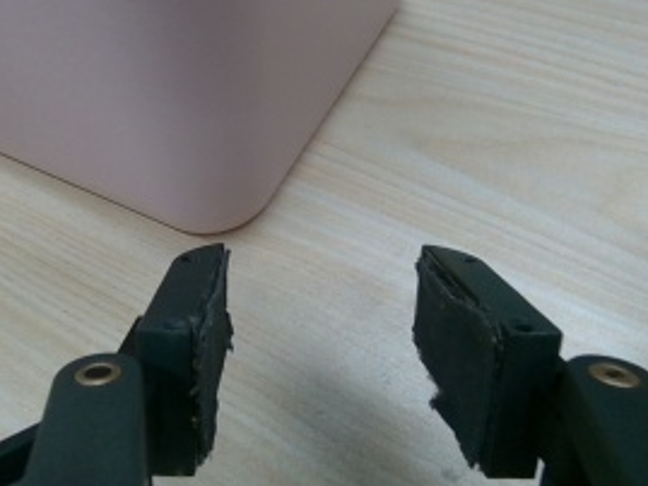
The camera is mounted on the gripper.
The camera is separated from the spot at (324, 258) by 0.15 m.
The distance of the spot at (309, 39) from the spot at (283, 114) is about 0.02 m.
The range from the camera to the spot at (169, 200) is 0.14 m.
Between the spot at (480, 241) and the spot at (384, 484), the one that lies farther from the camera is the spot at (480, 241).
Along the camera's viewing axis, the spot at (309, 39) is 0.13 m out.
